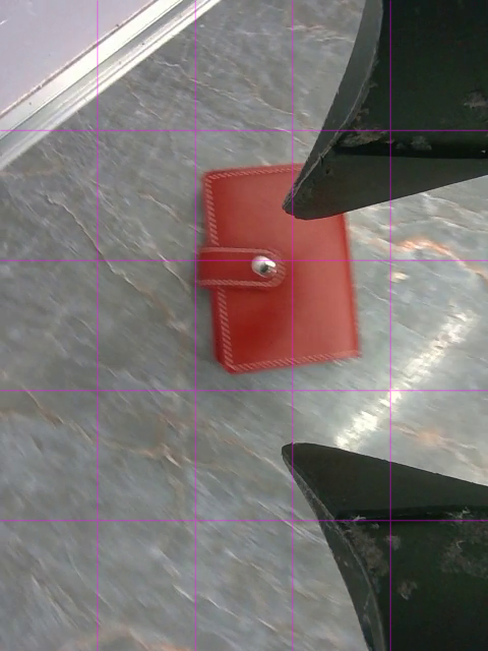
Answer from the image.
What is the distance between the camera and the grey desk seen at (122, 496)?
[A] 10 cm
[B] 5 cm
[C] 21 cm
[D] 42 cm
[C] 21 cm
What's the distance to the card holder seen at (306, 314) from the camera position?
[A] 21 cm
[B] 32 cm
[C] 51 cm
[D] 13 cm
[A] 21 cm
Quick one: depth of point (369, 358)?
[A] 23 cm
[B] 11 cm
[A] 23 cm
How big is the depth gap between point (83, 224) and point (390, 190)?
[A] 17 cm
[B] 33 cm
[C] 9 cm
[C] 9 cm
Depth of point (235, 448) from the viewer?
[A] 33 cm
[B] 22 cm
[B] 22 cm
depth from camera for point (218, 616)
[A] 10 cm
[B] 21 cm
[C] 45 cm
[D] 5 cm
[B] 21 cm
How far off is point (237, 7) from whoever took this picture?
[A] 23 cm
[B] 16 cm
[A] 23 cm
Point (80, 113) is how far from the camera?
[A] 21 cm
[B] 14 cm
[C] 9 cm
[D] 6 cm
[A] 21 cm
